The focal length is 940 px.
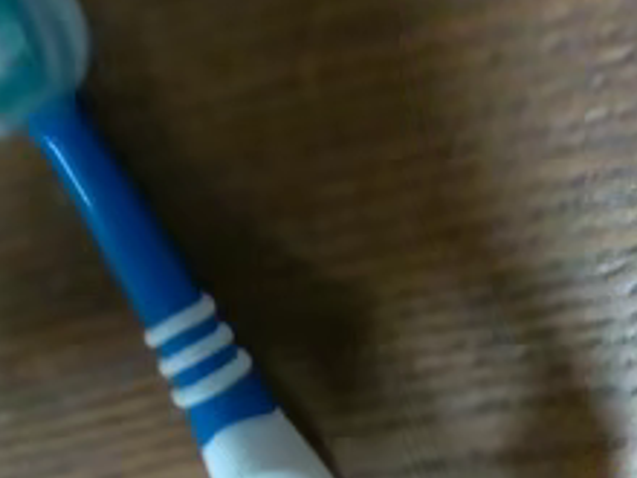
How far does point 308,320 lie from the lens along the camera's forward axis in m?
0.10

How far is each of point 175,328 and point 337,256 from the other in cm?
1.9

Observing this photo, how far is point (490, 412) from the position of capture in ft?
0.36

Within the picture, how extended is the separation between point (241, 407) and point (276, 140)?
28mm

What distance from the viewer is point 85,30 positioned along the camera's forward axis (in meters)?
0.10

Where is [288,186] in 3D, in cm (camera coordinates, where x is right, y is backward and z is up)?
(-0.4, -10.1, 0.5)

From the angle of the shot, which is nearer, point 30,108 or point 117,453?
point 30,108

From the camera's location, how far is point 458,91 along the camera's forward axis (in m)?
0.10

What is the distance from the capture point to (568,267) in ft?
0.34

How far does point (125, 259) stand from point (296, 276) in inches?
0.74

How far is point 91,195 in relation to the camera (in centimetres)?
9.7

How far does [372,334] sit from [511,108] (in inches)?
1.10

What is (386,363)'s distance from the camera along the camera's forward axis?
10.7 cm

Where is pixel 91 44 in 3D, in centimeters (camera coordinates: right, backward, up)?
(-2.4, -9.7, 2.0)

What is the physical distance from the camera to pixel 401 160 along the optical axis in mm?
101

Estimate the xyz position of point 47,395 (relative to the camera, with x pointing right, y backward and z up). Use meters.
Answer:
(-0.032, -0.107, -0.018)

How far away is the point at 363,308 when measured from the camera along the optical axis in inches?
4.14

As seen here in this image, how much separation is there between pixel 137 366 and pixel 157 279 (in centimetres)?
1.4
